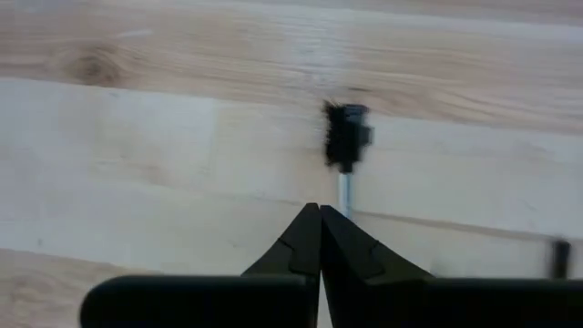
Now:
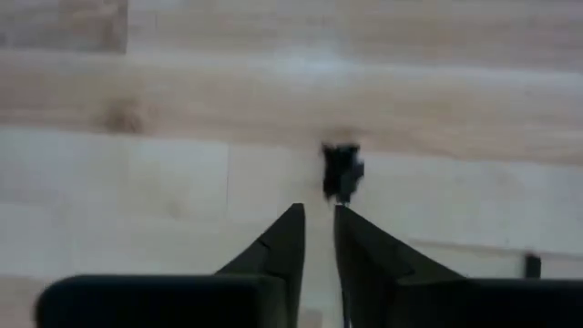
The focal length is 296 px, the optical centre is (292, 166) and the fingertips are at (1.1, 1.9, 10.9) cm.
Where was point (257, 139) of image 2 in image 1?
[250, 97]
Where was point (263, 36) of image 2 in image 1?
out of view
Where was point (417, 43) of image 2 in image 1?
out of view
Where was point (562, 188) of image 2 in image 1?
out of view
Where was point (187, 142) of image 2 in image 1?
[170, 98]
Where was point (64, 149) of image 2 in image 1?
[30, 101]
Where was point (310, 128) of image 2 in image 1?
[310, 86]
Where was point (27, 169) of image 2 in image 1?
out of view
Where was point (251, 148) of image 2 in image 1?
[243, 107]
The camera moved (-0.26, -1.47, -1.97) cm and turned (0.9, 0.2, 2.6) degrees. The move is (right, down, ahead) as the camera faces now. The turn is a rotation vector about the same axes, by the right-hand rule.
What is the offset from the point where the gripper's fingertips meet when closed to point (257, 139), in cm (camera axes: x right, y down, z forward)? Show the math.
Match in image 1: (250, 97)
Lens distortion: small
Corrected for the turn = (250, 97) rotated by (-0.9, -0.2, -2.6) degrees = (246, 104)
Parallax in y = 104 - 139 = -35 px
Pixels from centre = 104 - 166 = -62 px
Depth = (focal length * move down - pixels from centre * move ahead) / parallax = (296 * (-1.47) - (-62) * (-1.97)) / (-35) = (-435.12 - 122.14) / (-35) = -557.26 / (-35) = 15.9 cm
Right of the camera = (x - centre x) * depth / focal length = (257 - 292) * 15.9 / 296 = -1.9 cm
Down from the camera = (y - centre y) * depth / focal length = (139 - 166) * 15.9 / 296 = -1.5 cm
From the fingertips = (right, down, depth) - fingertips = (-1.9, -1.5, 15.9) - (1.1, 1.9, 10.9) = (-3.0, -3.4, 5.0) cm
Would the fingertips close on that exact spot? no
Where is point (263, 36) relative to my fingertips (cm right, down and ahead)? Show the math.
Match in image 1: out of view, so can't triangulate
Estimated depth ≈ 15.1 cm
Right of the camera = (x - centre x) * depth / focal length = (263 - 292) * 15.1 / 296 = -1.5 cm
Down from the camera = (y - centre y) * depth / focal length = (36 - 166) * 15.1 / 296 = -6.6 cm
From the fingertips = (right, down, depth) - fingertips = (-1.5, -6.6, 15.1) - (1.1, 1.9, 10.9) = (-2.6, -8.5, 4.2) cm
Would the fingertips close on that exact spot? no
